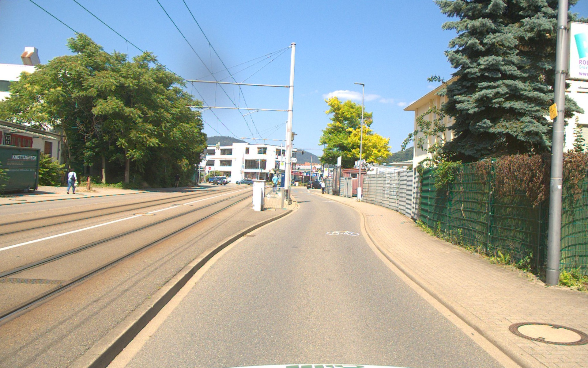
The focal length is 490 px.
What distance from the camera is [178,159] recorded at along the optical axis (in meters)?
62.1

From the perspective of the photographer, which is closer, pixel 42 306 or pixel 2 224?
pixel 42 306

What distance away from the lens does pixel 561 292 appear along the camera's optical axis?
6807 millimetres

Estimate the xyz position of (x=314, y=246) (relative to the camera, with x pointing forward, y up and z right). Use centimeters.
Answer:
(1169, -147, 36)

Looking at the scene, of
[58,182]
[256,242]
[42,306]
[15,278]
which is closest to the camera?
[42,306]

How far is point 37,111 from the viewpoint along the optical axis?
137ft

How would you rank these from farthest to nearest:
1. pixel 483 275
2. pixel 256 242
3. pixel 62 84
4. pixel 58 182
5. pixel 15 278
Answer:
pixel 62 84 > pixel 58 182 > pixel 256 242 > pixel 483 275 > pixel 15 278

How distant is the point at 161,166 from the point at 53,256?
47.9 metres

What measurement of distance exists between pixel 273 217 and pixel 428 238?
24.9 ft

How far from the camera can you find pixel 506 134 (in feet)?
51.5

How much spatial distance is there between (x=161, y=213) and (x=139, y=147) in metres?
26.8

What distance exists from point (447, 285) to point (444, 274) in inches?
37.5

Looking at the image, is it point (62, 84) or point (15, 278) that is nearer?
point (15, 278)

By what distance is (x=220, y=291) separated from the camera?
678cm

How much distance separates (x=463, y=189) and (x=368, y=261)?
11.9 ft

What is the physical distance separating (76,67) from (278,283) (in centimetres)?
4060

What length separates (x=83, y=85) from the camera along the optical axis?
135 ft

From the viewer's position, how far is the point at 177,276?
7044mm

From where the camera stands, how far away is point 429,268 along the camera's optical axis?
862cm

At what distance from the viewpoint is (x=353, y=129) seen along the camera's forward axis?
71348 mm

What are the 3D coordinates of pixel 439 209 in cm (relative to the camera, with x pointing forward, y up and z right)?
(1381, -76, 392)

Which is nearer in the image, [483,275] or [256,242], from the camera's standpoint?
[483,275]

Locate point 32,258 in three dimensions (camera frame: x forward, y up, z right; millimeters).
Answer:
(7807, -1168, -4203)
